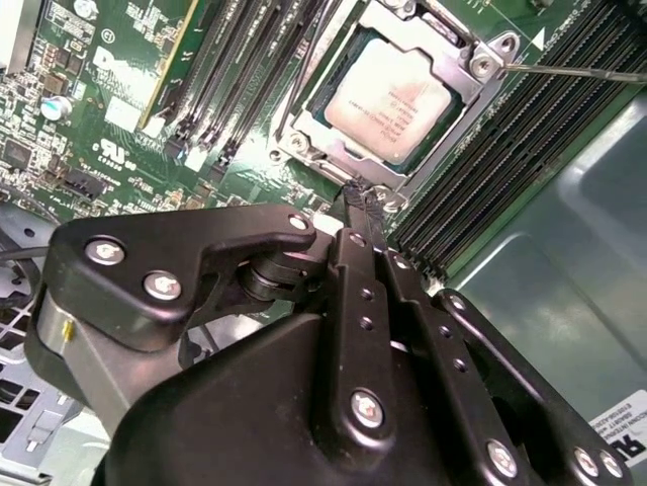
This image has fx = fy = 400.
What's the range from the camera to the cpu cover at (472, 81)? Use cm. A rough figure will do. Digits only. 16
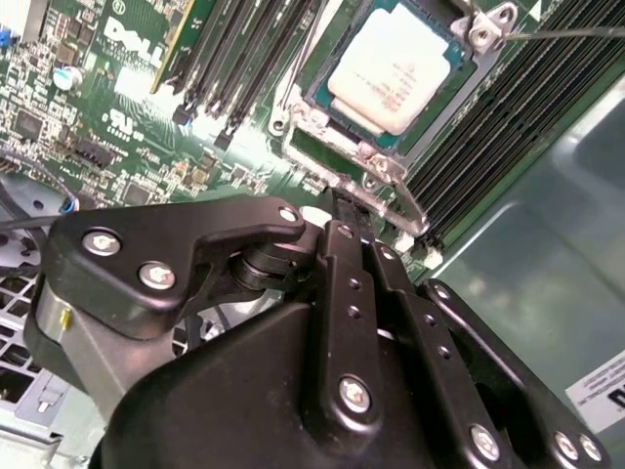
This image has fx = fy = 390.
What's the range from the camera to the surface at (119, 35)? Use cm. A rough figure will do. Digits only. 17
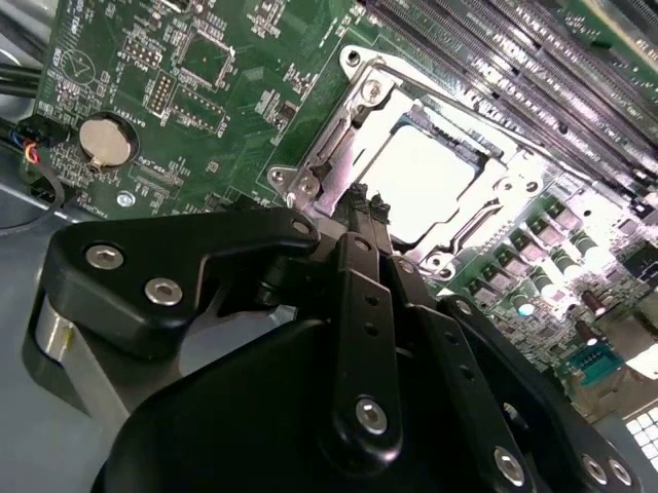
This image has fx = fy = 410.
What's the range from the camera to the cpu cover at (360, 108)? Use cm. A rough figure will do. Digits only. 16
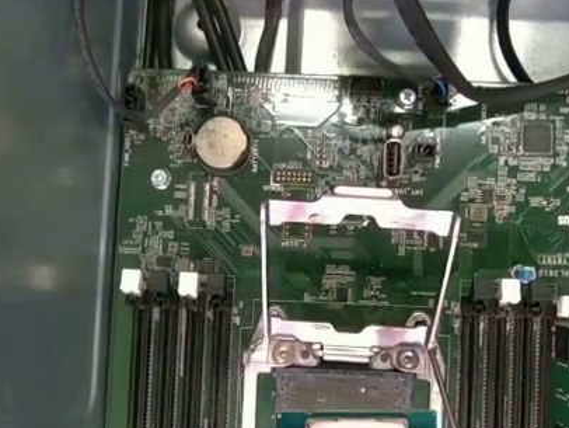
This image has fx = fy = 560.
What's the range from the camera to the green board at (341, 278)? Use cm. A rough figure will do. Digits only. 21
